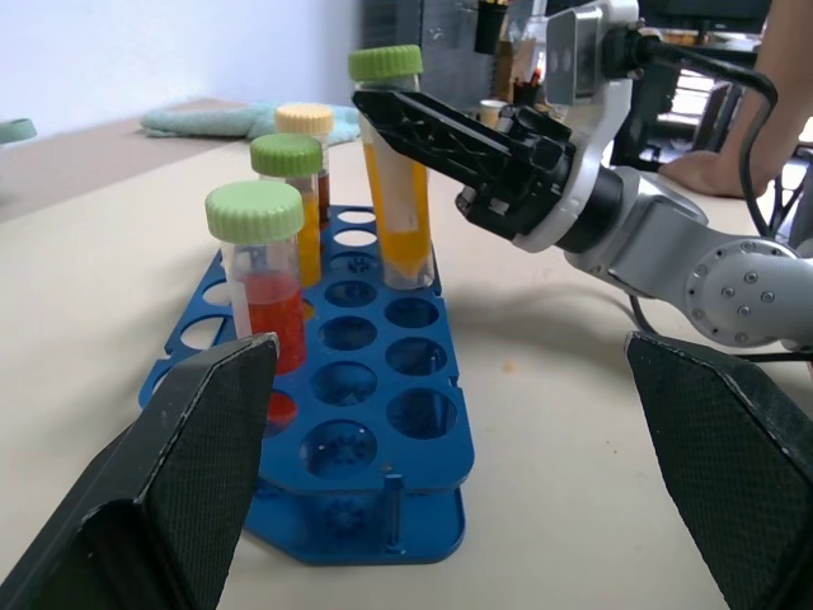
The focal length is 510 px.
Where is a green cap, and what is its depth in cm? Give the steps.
Pixel: (255, 212)
Endpoints: (208, 217), (301, 208)
Apparent size = √((301 − 208)² + (217 − 208)²) = 93 px
True size ≈ 3.2 cm
Depth = focal length × true size / apparent size = 510 × 3.2 / 93 = 17.5 cm
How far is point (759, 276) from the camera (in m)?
0.24
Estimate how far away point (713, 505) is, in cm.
7.4
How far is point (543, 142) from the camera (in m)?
0.23
